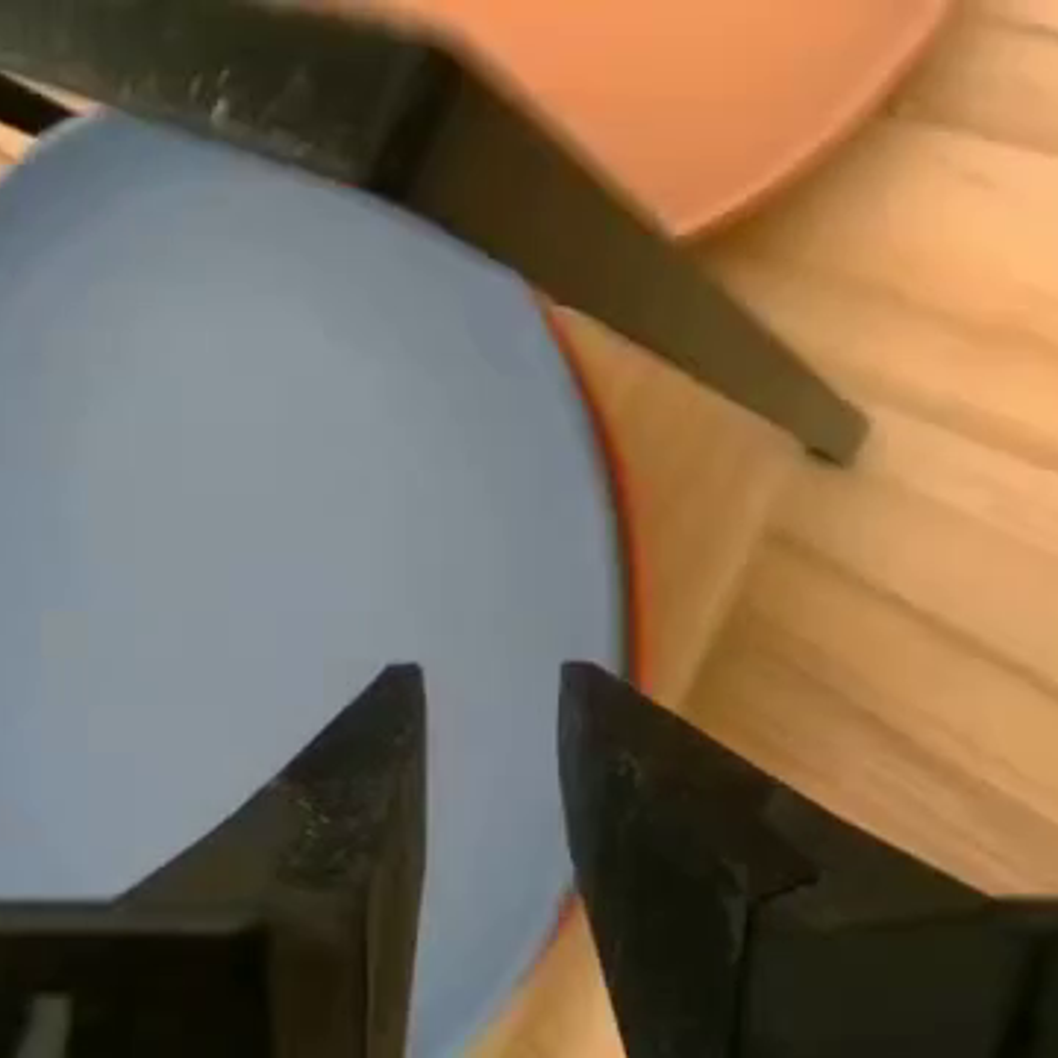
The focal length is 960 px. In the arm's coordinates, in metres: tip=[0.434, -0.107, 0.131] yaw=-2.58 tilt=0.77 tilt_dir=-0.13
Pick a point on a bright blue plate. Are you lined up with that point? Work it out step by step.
Bright blue plate: pixel (230, 471)
Spot straight below the gripper: (808, 661)
Gap right in the picture ≈ -0.094 m
Gap up in the picture ≈ 0.040 m
Picture right, in the arm's axes = (cos(yaw), sin(yaw)) = (cos(-2.58), sin(-2.58)) = (-0.846, -0.533)
Picture up, in the arm's axes = (-sin(yaw), cos(yaw)) = (0.533, -0.846)
Move = gap right · picture right + gap up · picture up = -0.094 · (-0.846, -0.533) + 0.040 · (0.533, -0.846) = (0.101, 0.016) m
Target = tip + move = (0.434, -0.107) + (0.101, 0.016) = (0.535, -0.091) m
Length of the move = √(0.101² + 0.016²) = 0.102 m
Lined up (within 0.02 m)? 0.102 ≥ 0.02, so no
